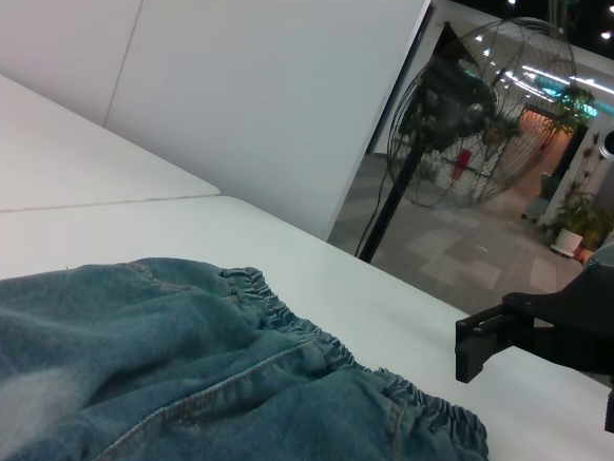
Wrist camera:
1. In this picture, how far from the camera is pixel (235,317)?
43.7 cm.
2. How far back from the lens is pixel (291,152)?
86.5 cm.
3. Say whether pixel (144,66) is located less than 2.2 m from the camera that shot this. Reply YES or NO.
YES.
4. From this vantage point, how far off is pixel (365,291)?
67.5 cm.
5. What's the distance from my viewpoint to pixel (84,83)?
95.4 cm.
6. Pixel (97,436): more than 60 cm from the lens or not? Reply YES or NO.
NO.
